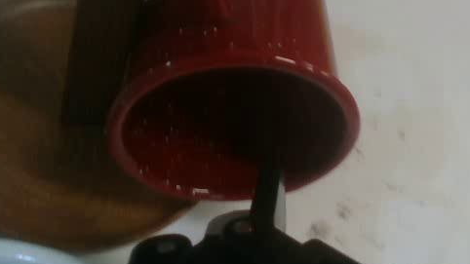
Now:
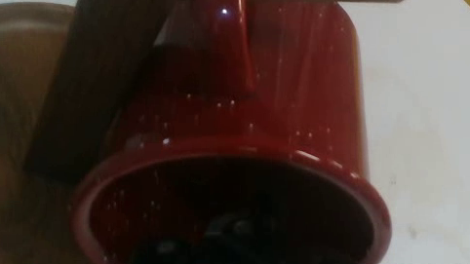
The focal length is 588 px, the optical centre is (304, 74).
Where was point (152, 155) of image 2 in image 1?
[160, 76]
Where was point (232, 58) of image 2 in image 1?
out of view
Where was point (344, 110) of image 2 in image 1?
[307, 25]
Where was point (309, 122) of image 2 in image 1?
[278, 35]
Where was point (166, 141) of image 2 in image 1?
[168, 63]
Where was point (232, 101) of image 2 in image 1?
[215, 28]
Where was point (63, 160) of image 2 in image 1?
[92, 107]
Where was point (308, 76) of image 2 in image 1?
[274, 2]
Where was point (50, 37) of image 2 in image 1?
[60, 11]
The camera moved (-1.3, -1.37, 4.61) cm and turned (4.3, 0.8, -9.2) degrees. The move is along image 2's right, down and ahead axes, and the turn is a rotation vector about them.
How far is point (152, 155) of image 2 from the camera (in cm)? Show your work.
In image 1: (160, 76)
Lens distortion: small
Without the rotation = (160, 76) rotated by (-4.3, -0.8, 9.2) degrees = (149, 96)
Parallax in y = 96 - 155 = -59 px
Pixels from centre = 96 - 74 = 22 px
Depth = (focal length * move down - pixels from centre * move ahead) / parallax = (588 * (-1.37) - 22 * 4.61) / (-59) = (-805.56 - 101.42) / (-59) = -906.98 / (-59) = 15.4 cm
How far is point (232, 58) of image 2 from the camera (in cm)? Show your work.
In image 1: out of view, so can't triangulate
Estimated depth: about 16.3 cm
